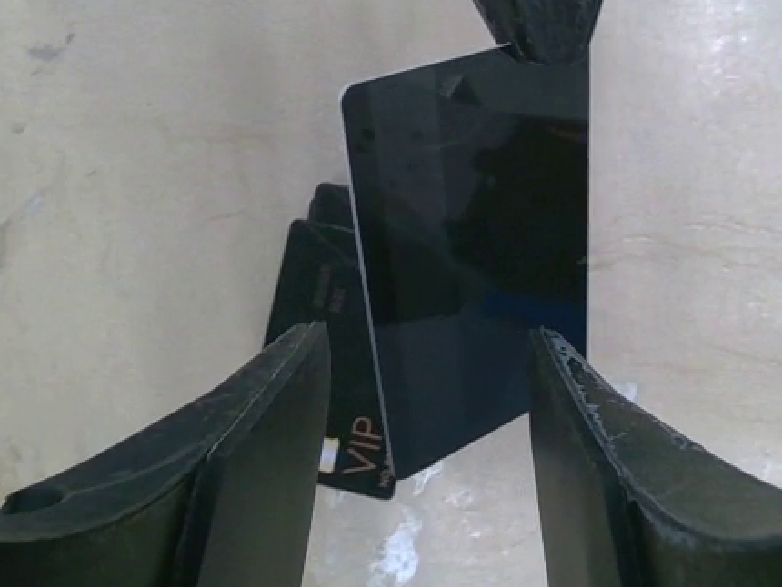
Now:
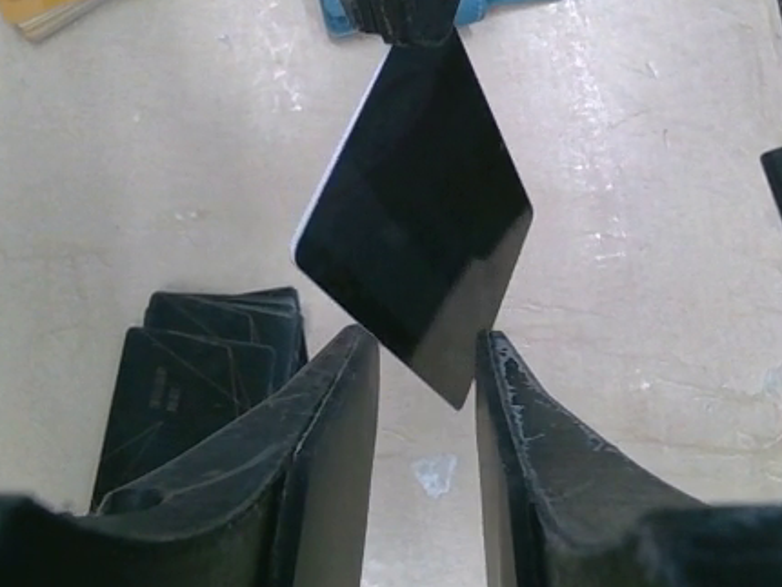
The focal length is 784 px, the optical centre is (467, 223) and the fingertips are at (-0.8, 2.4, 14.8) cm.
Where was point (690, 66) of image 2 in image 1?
out of view
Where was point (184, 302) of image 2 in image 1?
[351, 196]
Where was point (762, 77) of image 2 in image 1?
out of view
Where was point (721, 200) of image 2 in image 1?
out of view
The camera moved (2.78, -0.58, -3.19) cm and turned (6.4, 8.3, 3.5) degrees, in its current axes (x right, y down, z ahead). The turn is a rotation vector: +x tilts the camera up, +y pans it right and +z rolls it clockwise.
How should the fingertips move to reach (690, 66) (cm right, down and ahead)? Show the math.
Same point in image 1: out of view, so can't triangulate
Estimated depth ≈ 33.6 cm
Right of the camera = (x - centre x) * depth / focal length = (690 - 467) * 33.6 / 784 = 9.6 cm
Down from the camera = (y - centre y) * depth / focal length = (66 - 223) * 33.6 / 784 = -6.7 cm
Offset = (right, down, depth) - fingertips = (9.6, -6.7, 33.6) - (-0.8, 2.4, 14.8) = (10.4, -9.1, 18.8) cm
Between the fingers? no
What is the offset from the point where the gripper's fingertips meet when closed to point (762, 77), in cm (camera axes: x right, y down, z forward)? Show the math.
Same point in image 1: out of view, so can't triangulate
Estimated depth ≈ 33.9 cm
Right of the camera = (x - centre x) * depth / focal length = (762 - 467) * 33.9 / 784 = 12.8 cm
Down from the camera = (y - centre y) * depth / focal length = (77 - 223) * 33.9 / 784 = -6.3 cm
Offset = (right, down, depth) - fingertips = (12.8, -6.3, 33.9) - (-0.8, 2.4, 14.8) = (13.6, -8.7, 19.1) cm
Between the fingers? no
